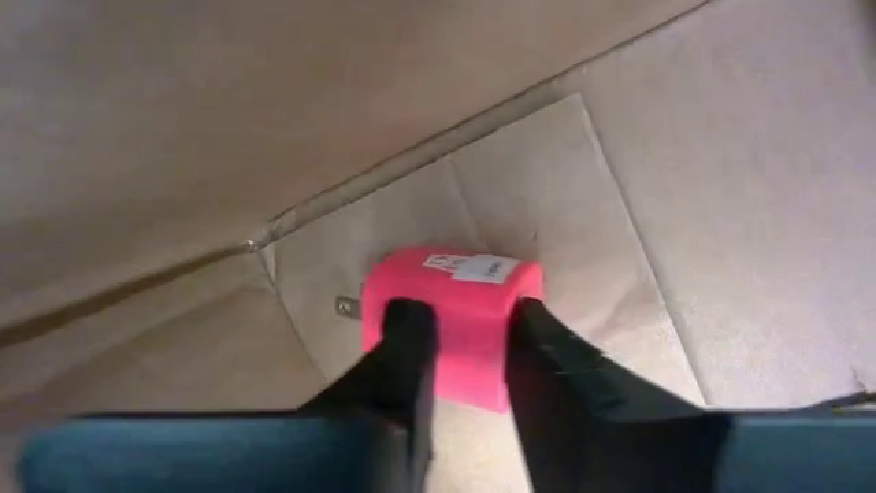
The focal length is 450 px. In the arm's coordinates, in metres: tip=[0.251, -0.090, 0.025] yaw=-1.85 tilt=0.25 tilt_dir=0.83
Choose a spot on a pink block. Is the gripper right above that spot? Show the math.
Pink block: at (463, 318)
Where the gripper would land: (476, 322)
Offset right in the image ≈ -0.003 m
Offset up in the image ≈ 0.002 m
Image right, in the arm's axes = (cos(yaw), sin(yaw)) = (cos(-1.85), sin(-1.85)) = (-0.276, -0.961)
Image up, in the arm's axes = (-sin(yaw), cos(yaw)) = (0.961, -0.276)
Move = offset right × image right + offset up × image up = -0.003 × (-0.276, -0.961) + 0.002 × (0.961, -0.276) = (0.003, 0.002) m
Goal = tip + move = (0.251, -0.090) + (0.003, 0.002) = (0.254, -0.088) m
Distance to move = √(0.003² + 0.002²) = 0.004 m
Lined up (within 0.02 m)? 0.004 < 0.02, so yes
